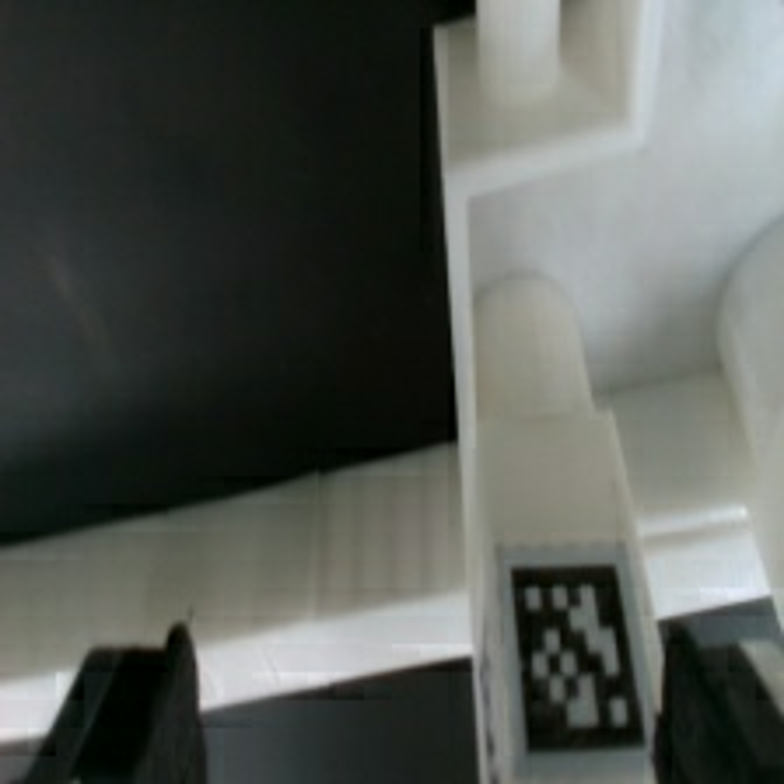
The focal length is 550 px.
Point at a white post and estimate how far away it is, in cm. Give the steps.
Location: (519, 40)
Opposite edges: (481, 52), (558, 52)
Span in the image = 558 - 481 = 77 px
True span ≈ 1.4 cm
Depth = focal length × true span / span in the image = 550 × 1.4 / 77 = 10.0 cm
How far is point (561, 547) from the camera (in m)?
0.112
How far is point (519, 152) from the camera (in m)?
0.098
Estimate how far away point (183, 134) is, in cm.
12.7
